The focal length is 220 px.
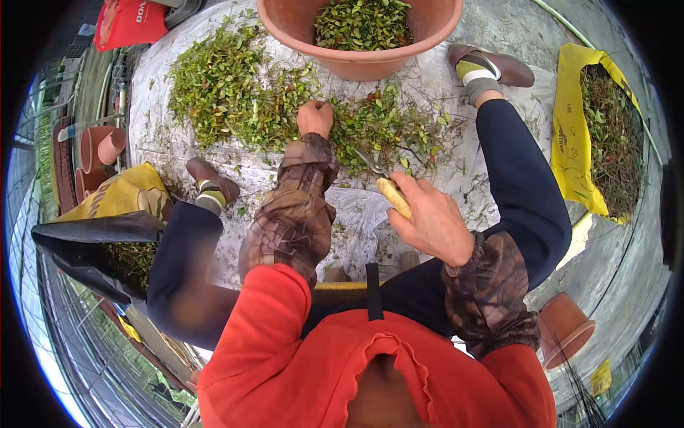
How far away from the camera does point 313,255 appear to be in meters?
0.334

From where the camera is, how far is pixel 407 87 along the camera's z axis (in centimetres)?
42.1

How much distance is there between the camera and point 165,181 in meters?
0.710

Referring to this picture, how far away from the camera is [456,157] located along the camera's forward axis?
1.529ft

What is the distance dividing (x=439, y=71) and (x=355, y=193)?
373mm

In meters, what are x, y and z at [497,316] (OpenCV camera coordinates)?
(0.215, 0.142, 0.226)

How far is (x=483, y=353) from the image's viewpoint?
0.225 meters

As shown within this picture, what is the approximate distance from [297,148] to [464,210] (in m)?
0.436

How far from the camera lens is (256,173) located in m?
0.571

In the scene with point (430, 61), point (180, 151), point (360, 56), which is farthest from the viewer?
point (180, 151)

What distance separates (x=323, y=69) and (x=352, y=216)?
14.91 inches

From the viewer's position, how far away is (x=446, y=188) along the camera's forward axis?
49.8cm

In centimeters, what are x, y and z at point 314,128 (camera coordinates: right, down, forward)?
(-5.3, -15.6, 37.1)

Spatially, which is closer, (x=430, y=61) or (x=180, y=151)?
(x=430, y=61)

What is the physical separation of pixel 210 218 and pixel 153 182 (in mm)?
430

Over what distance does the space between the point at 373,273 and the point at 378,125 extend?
0.314 m

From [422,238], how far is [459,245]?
0.047m

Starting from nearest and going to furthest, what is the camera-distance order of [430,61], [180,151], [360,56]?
[360,56] → [430,61] → [180,151]

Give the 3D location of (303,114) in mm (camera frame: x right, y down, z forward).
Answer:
(-78, -195, 390)

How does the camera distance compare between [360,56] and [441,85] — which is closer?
[360,56]

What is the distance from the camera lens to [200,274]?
1.198 ft

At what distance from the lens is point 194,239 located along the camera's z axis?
41.5 cm
